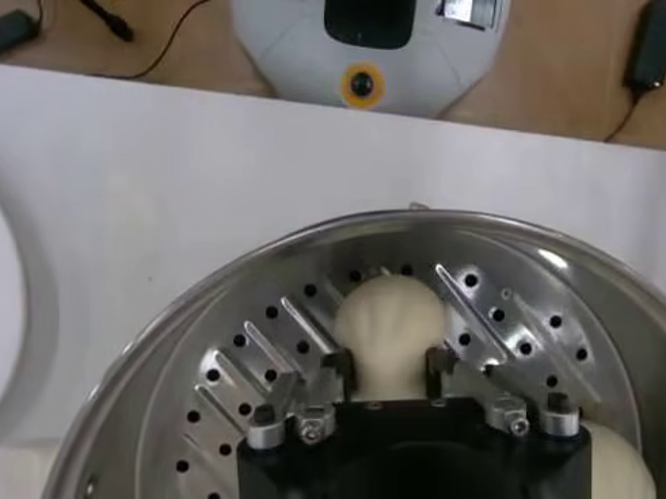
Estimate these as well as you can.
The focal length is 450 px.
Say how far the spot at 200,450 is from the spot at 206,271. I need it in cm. 17.6
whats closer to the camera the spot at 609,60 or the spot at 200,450 spot at 200,450
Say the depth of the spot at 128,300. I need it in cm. 39.0
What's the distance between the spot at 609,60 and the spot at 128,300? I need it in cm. 124.0
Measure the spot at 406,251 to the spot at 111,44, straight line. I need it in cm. 110.9
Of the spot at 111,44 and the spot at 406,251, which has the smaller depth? spot at 406,251
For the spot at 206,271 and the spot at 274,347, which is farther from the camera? spot at 206,271
